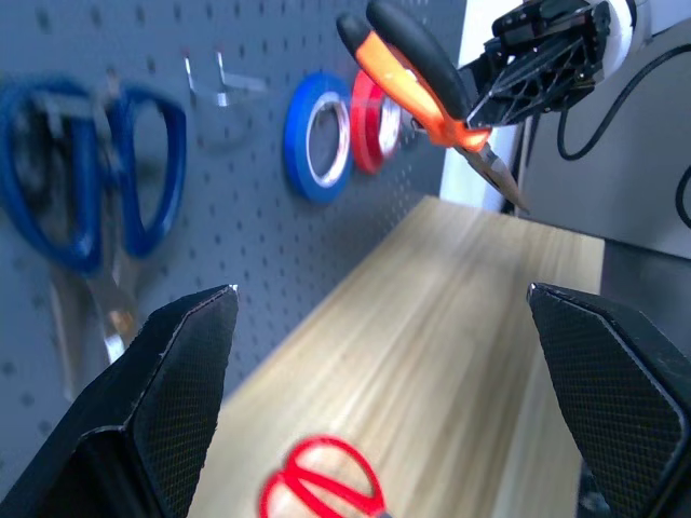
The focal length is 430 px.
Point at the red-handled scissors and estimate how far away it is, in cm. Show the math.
Location: (294, 475)
Edges: (271, 476), (376, 476)
Size in the image = 376 - 271 = 105 px
Real size: about 7.9 cm
Distance from the camera = focal length * real size / size in the image = 430 * 7.9 / 105 = 32.4 cm
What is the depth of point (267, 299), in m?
0.388
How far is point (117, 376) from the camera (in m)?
0.065
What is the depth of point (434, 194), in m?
0.768
